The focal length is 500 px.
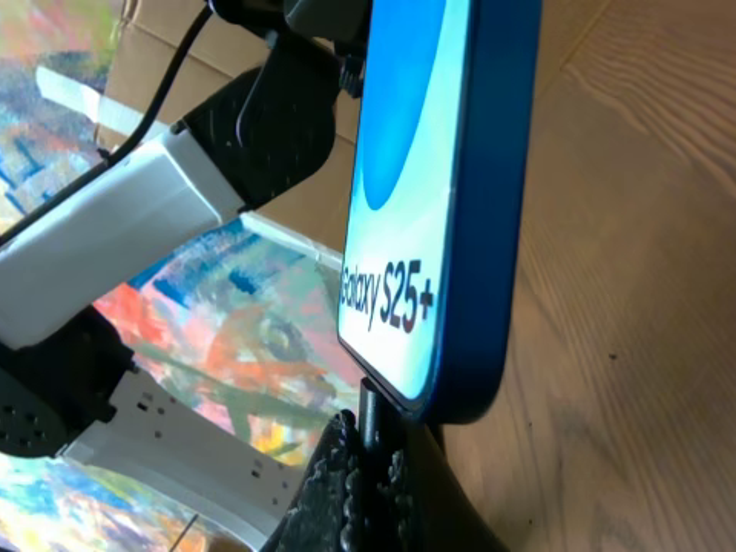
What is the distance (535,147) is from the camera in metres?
0.708

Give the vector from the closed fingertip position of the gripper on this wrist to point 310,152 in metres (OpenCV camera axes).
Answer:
(-0.027, -0.097, 0.157)

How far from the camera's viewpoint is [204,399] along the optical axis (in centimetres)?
118.9

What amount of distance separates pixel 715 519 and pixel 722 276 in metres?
0.164

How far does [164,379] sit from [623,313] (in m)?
1.035

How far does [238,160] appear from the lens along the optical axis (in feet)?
0.819

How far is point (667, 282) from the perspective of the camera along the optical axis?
39.9 centimetres

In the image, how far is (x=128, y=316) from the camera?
107.6 cm

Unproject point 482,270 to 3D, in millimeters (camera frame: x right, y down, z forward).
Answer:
(14, -1, 62)

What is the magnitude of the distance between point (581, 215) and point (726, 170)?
157mm

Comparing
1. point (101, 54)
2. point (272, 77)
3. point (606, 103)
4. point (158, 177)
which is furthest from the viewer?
point (101, 54)

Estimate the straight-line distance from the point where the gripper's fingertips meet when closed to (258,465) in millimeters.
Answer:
353

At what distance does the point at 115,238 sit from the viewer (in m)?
0.275

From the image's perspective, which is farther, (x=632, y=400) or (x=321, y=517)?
(x=632, y=400)

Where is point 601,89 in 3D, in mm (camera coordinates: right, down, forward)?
(289, -231, 616)

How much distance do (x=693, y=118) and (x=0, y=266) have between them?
1.801 feet

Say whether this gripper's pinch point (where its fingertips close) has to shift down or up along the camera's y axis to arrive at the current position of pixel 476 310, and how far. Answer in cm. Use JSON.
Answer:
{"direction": "up", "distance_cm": 3.0}

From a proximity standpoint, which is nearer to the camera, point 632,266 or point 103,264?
point 103,264

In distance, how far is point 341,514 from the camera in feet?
0.209

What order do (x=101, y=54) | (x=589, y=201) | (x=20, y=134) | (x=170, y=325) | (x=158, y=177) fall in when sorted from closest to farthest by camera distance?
(x=158, y=177), (x=589, y=201), (x=101, y=54), (x=20, y=134), (x=170, y=325)

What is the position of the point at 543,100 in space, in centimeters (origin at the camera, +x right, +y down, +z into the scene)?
(26.5, -26.4, 75.0)

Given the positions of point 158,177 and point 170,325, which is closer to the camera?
point 158,177

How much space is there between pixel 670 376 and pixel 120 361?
1.337 feet

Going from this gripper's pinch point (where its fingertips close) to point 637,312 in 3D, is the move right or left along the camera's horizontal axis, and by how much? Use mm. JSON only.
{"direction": "right", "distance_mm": 225}

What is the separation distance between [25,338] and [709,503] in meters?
0.426

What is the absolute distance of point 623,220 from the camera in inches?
18.84

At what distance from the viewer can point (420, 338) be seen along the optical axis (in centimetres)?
6.9
